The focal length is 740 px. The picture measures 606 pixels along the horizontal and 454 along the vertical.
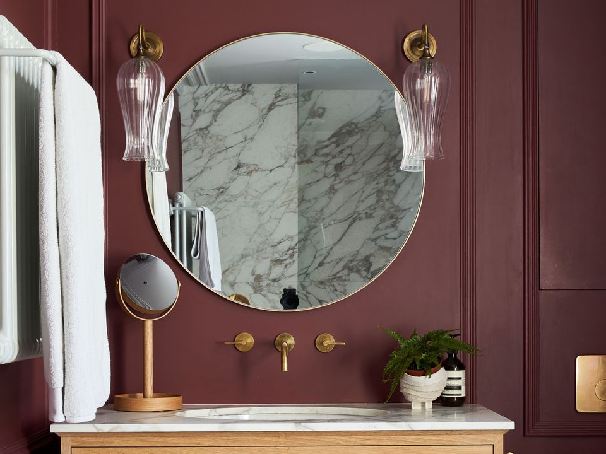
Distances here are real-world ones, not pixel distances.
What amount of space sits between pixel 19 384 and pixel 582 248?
1.58m

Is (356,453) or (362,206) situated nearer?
(356,453)

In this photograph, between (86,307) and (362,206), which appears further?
(362,206)

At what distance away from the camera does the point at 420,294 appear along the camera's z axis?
2170 mm

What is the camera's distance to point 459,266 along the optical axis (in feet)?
7.15

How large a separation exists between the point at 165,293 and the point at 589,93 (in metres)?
1.37

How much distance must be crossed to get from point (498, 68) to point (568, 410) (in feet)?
3.39

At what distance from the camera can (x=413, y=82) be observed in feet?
6.79

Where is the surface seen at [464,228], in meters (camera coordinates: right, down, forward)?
(0.48, 0.00, 2.18)

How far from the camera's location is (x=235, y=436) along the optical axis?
1.73 metres

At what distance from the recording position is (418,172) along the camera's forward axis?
2162mm

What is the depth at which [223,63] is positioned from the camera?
217cm

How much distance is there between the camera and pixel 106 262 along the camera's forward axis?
2.18 meters

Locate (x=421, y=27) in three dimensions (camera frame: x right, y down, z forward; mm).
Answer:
(354, -597, 2201)

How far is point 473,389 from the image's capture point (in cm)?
216

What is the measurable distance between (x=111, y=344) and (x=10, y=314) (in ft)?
2.21

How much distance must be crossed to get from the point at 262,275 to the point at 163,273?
0.29m

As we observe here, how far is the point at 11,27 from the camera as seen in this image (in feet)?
5.07

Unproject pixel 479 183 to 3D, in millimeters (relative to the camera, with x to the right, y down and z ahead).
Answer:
(527, -129, 2194)

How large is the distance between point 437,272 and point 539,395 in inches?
18.4

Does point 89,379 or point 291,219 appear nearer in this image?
point 89,379
